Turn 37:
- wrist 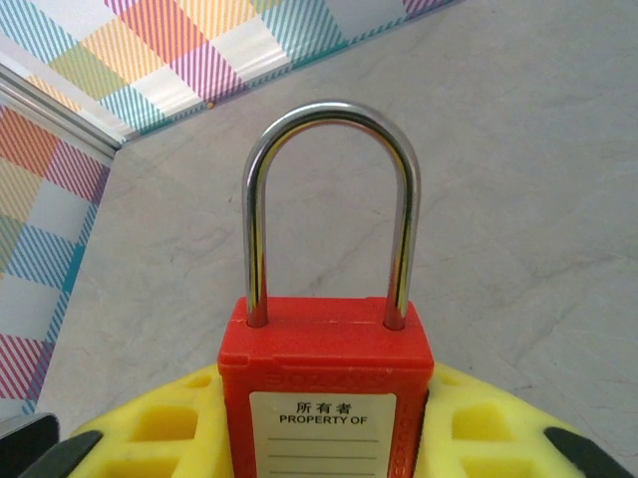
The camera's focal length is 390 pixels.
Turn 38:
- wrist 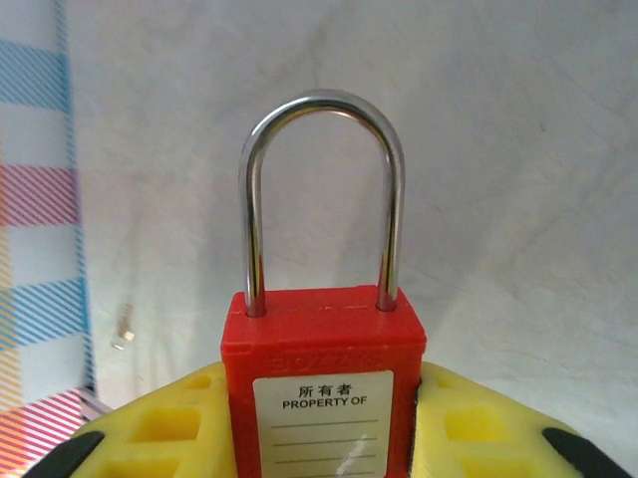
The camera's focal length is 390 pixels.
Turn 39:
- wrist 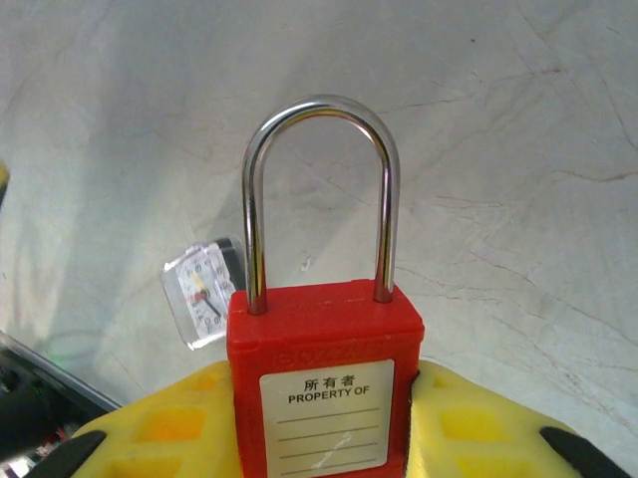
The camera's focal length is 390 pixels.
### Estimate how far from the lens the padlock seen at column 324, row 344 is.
That's 7.3cm.

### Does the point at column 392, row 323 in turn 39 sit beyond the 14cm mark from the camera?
no

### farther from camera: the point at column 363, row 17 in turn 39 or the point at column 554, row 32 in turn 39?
I'd go with the point at column 363, row 17 in turn 39.

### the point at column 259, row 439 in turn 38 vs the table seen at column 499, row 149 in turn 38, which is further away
The table seen at column 499, row 149 in turn 38 is the farther one.

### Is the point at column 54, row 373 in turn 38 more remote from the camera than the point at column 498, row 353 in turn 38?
yes

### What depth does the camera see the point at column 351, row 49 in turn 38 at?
I'd say 25.9cm.

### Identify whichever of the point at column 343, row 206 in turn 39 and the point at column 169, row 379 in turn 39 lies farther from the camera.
The point at column 169, row 379 in turn 39 is further away.

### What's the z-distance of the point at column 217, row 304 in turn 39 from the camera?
24.1cm or so.

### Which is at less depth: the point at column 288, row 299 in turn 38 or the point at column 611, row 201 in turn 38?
That's the point at column 288, row 299 in turn 38.

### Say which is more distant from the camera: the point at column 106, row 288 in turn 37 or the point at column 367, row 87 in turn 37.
The point at column 106, row 288 in turn 37, it's more distant.

